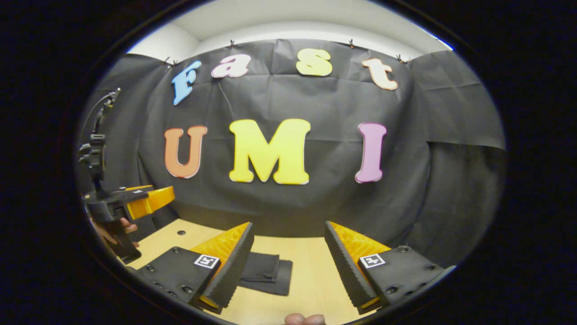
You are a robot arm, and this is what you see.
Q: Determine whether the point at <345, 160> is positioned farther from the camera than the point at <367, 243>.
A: Yes.
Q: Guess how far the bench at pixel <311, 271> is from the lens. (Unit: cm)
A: 40.8 cm.
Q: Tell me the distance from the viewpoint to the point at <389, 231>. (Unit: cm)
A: 58.8 cm.
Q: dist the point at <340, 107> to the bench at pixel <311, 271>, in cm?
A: 74.9 cm.
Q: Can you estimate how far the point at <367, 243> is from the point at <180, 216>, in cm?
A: 81.1 cm.
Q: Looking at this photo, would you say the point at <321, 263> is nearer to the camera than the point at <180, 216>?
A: Yes.
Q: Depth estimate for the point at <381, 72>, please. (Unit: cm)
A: 51.0 cm.
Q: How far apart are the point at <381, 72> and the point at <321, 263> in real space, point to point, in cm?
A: 110.0 cm.
